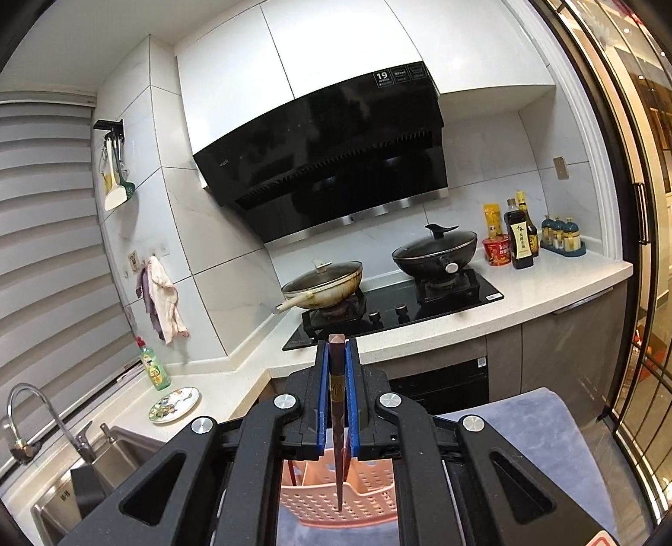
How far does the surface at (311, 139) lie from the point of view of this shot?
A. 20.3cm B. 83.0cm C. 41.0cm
B.
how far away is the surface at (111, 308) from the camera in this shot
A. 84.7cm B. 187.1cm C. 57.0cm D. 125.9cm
A.
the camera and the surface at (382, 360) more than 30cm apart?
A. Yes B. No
A.
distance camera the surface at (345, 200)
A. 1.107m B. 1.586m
A.
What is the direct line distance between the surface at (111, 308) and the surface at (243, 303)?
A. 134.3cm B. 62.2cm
B.
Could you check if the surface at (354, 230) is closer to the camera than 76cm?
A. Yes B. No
B.
